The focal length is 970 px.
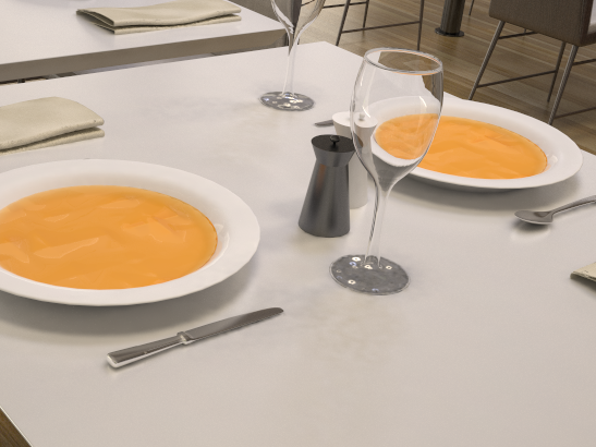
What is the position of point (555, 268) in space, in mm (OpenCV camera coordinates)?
(279, 49, 1057)

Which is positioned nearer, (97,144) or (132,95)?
(97,144)

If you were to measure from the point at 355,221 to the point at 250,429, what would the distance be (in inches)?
15.9

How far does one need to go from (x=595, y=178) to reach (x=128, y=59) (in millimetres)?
801

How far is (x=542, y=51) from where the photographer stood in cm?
476

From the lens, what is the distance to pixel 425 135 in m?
0.90

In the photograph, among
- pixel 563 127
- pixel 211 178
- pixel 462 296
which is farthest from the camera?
pixel 563 127

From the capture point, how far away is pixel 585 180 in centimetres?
129

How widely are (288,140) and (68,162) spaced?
335 millimetres

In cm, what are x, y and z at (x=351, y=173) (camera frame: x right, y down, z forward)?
(6, -6, 113)

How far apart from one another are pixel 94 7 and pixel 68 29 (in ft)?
0.55

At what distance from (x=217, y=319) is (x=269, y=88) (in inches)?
26.7

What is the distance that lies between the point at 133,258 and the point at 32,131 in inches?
13.8

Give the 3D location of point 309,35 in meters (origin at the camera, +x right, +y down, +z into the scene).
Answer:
(0.06, -0.89, 4.63)

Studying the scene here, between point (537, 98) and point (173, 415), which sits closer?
point (173, 415)

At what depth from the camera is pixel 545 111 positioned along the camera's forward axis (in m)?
3.95

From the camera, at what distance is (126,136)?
1.27 meters

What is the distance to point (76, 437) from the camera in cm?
73

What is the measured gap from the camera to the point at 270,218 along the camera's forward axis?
43.2 inches

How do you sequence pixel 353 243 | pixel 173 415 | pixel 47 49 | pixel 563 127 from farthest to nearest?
pixel 563 127, pixel 47 49, pixel 353 243, pixel 173 415

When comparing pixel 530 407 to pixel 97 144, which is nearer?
pixel 530 407

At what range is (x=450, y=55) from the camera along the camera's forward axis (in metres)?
4.55

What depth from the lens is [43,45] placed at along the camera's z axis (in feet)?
5.21
